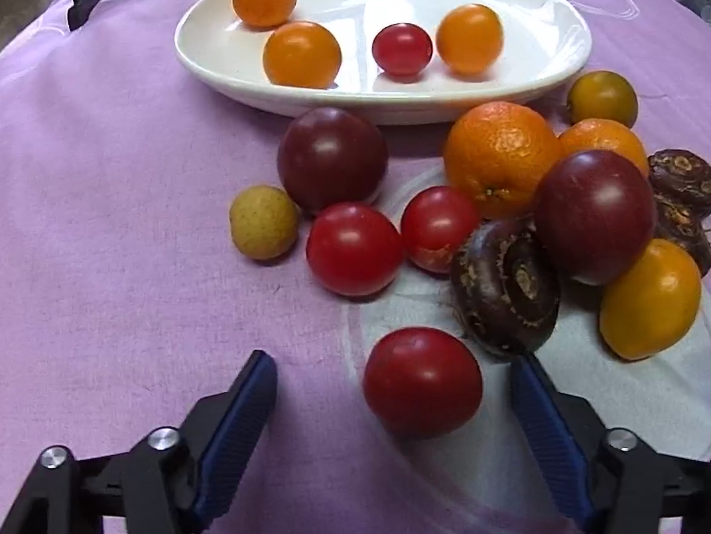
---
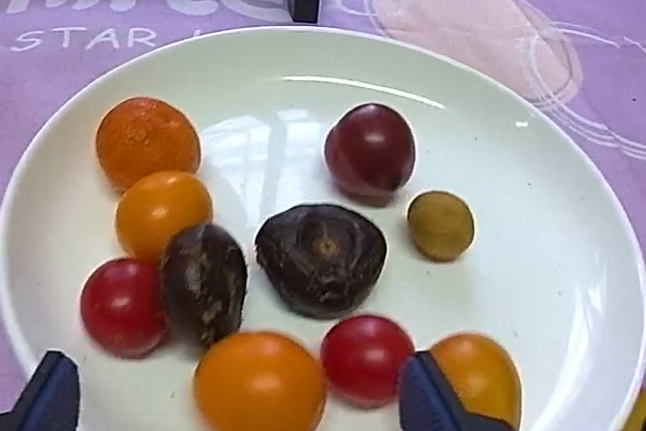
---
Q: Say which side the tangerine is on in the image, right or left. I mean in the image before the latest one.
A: Right
